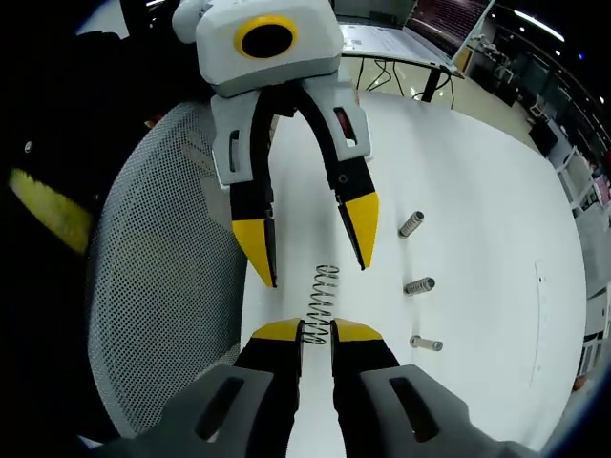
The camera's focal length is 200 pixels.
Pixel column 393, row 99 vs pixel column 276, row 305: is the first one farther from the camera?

yes

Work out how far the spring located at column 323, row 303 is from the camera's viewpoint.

around 9 inches

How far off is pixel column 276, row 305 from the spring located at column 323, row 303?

around 2 inches

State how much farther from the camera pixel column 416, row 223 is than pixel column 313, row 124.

around 4 inches

